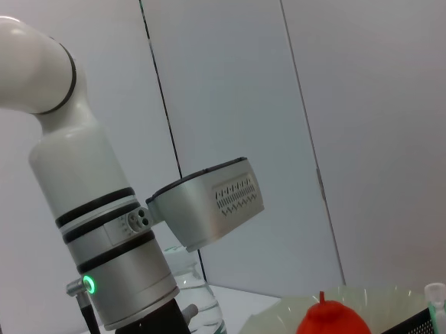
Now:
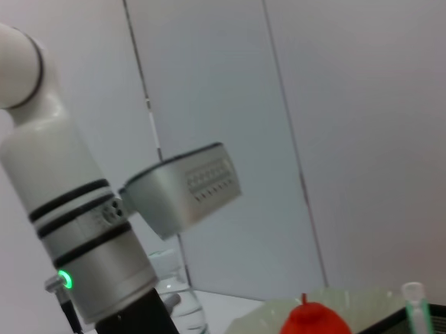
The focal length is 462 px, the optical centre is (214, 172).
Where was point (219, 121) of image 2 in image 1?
[235, 116]
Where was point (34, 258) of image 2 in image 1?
[51, 252]
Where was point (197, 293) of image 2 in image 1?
[213, 289]
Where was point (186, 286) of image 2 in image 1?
[202, 282]
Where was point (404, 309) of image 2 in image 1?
[427, 311]
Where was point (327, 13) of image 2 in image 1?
[347, 5]
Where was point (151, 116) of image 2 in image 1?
[167, 111]
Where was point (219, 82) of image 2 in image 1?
[235, 77]
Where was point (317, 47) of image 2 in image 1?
[337, 41]
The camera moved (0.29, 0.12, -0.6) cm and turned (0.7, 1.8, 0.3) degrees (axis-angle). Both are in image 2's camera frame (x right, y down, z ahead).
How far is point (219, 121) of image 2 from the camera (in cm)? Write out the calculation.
Same point in image 1: (235, 116)
Lens distortion: small
Without the rotation = (235, 116) rotated by (-0.7, -1.8, -0.3) degrees = (220, 122)
Disparity in x = 220 - 219 = 1 px, too small to triangulate
Depth by eye ≈ 81.4 cm
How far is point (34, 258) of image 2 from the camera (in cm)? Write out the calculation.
Same point in image 1: (51, 252)
Lens distortion: small
Without the rotation = (51, 252) rotated by (-0.7, -1.8, -0.3) degrees = (35, 260)
Disparity in y = 260 - 258 = 2 px, too small to triangulate
Depth by eye ≈ 87.0 cm
